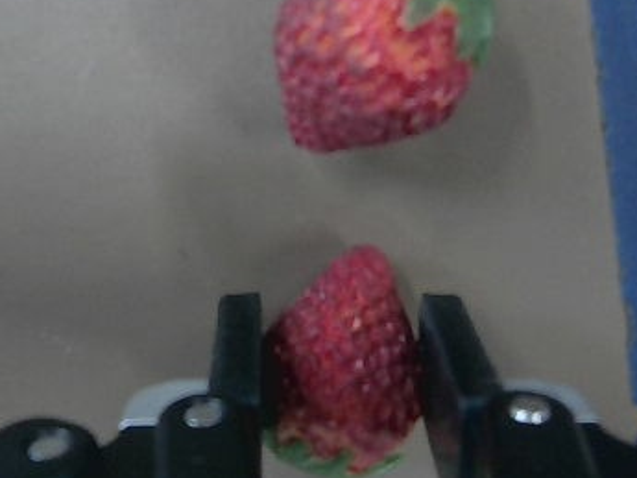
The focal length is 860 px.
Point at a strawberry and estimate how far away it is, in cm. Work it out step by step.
Location: (383, 34)
Edges: (276, 52), (491, 11)
Span in the image = sqrt((491 - 276)^2 + (52 - 11)^2) = 219 px
Actual span: about 3.2 cm
Distance = focal length * actual span / span in the image = 860 * 3.2 / 219 = 12.6 cm
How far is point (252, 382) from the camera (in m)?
0.125
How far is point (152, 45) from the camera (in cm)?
14.8
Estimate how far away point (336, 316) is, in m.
0.141
